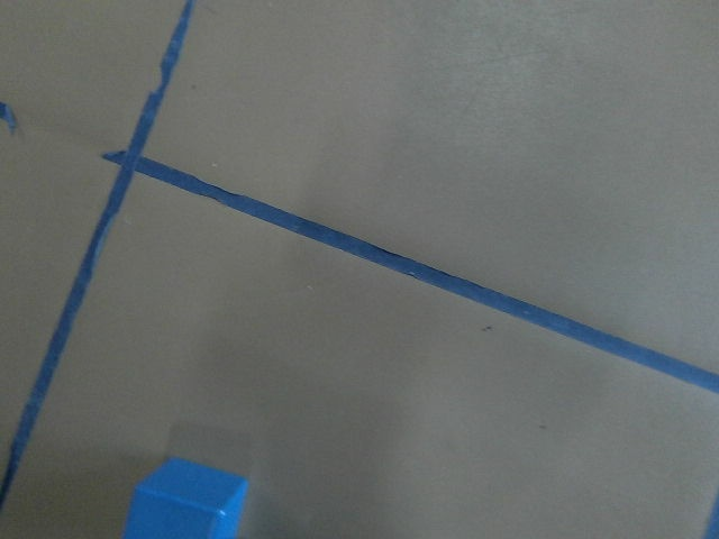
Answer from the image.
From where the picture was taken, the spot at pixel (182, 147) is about 13.0in away.
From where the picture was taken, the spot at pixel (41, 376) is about 12.9in away.
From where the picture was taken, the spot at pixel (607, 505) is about 11.9in away.
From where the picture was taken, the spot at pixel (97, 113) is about 13.2in away.
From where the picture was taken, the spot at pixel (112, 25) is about 13.3in away.
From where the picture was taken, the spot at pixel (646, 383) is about 12.0in away.
